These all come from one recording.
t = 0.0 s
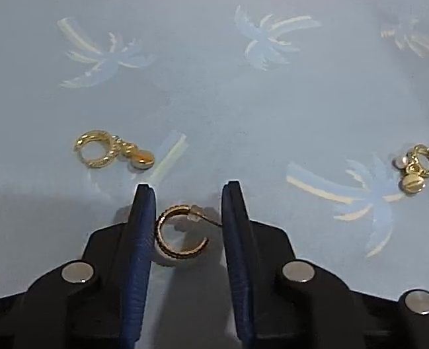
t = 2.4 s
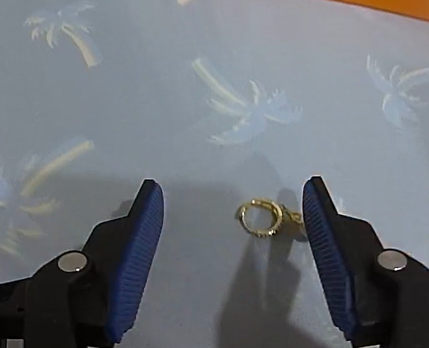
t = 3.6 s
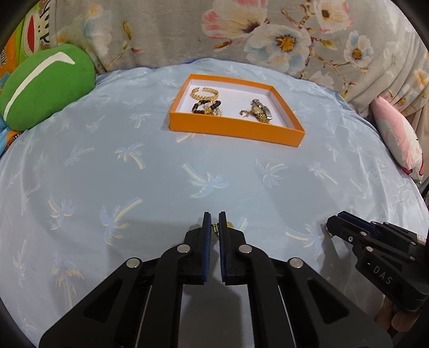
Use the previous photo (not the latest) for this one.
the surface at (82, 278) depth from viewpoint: 7.9 cm.
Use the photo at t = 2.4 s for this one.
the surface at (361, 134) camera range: 16.2 cm.
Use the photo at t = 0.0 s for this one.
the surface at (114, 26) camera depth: 18.1 cm.
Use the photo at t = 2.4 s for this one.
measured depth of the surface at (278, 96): 16.8 cm.
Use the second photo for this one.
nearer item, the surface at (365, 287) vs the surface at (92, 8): The surface at (365, 287).
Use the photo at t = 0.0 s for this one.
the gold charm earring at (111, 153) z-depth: 14.3 cm.
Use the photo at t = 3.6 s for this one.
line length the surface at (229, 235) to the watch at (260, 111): 25.8 cm.
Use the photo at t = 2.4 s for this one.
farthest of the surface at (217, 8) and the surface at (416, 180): The surface at (217, 8).
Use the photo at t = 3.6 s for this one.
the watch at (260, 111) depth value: 28.4 cm.
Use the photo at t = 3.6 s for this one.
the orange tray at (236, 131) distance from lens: 22.8 cm.
